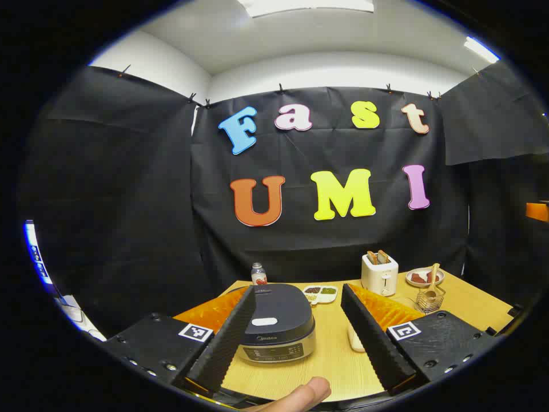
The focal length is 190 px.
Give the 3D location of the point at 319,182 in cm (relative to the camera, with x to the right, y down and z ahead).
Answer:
(24.1, -14.7, 95.8)

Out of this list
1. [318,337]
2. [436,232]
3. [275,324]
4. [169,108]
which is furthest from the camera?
[169,108]

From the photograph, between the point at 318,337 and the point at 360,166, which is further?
the point at 360,166

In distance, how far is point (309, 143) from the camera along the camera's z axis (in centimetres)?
98.2

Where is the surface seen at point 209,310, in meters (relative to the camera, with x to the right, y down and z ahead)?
(-0.046, 0.076, 0.095)

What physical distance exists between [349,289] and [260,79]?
159.2 cm

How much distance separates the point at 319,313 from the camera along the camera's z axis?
0.54 metres

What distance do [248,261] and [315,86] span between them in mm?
1363

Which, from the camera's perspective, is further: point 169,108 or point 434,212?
point 169,108

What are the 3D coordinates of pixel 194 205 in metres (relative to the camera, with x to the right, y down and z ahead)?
(-0.493, -0.007, 1.043)

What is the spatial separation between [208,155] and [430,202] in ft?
4.71

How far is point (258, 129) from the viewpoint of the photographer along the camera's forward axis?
104.3cm

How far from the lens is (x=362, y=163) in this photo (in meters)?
0.92

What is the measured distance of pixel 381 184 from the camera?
0.88 metres

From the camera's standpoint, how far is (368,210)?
2.924 feet

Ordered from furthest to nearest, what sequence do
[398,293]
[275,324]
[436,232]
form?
1. [436,232]
2. [398,293]
3. [275,324]

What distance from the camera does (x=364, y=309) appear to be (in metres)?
0.09

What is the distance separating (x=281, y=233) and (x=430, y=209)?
3.035ft

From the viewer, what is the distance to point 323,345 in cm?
35.1

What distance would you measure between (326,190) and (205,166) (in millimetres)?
751

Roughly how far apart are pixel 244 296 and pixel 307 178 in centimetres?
91.2

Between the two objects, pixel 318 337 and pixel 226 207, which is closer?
pixel 318 337

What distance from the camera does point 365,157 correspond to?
0.92m
